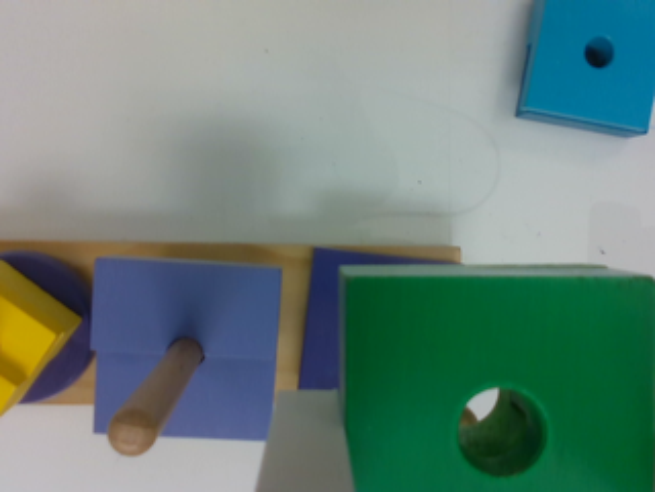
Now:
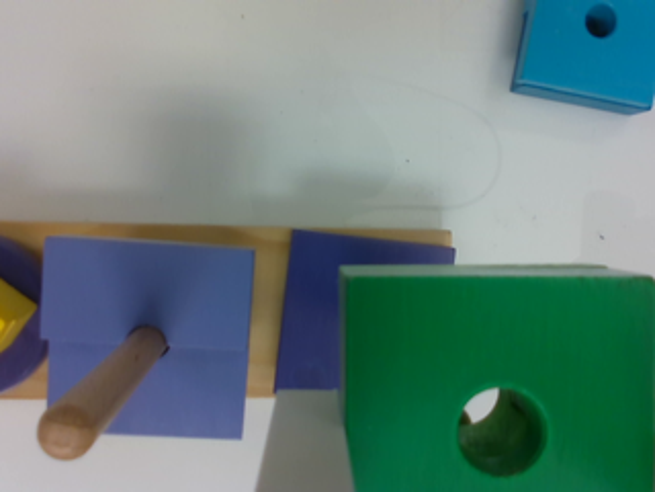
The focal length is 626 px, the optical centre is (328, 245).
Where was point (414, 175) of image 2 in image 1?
[426, 195]
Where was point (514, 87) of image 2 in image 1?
[519, 113]
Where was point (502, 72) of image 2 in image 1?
[507, 98]
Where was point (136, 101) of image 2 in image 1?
[168, 129]
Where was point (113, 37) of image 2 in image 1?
[148, 71]
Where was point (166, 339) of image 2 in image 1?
[203, 349]
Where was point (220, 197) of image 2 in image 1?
[245, 217]
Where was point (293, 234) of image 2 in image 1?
[314, 252]
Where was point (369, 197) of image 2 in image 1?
[384, 216]
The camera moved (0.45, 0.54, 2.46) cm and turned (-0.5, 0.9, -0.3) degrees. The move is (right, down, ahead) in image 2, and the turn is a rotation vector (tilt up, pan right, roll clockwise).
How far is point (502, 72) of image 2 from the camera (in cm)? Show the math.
Match in image 1: (507, 98)
Lens distortion: small
Without the rotation = (507, 98) rotated by (0.5, -0.9, 0.3) degrees = (498, 94)
Shift in y = 94 - 72 = 22 px
Pixels from centre = 94 - 245 = -151 px
Depth = (focal length * move down - pixels from centre * move ahead) / shift = (626 * 0.54 - (-151) * 2.46) / 22 = (338.04 - (-371.46)) / 22 = 709.5 / 22 = 32.2 cm
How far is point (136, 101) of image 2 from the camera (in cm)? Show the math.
Match in image 1: (168, 129)
Lens distortion: small
Without the rotation = (168, 129) rotated by (0.5, -0.9, 0.3) degrees = (158, 122)
Shift in x = 158 - 136 = 22 px
Pixels from centre = 158 - 328 = -170 px
Depth = (focal length * move right - pixels from centre * move ahead) / shift = (626 * 0.45 - (-170) * 2.46) / 22 = (281.7 - (-418.2)) / 22 = 699.9 / 22 = 31.8 cm
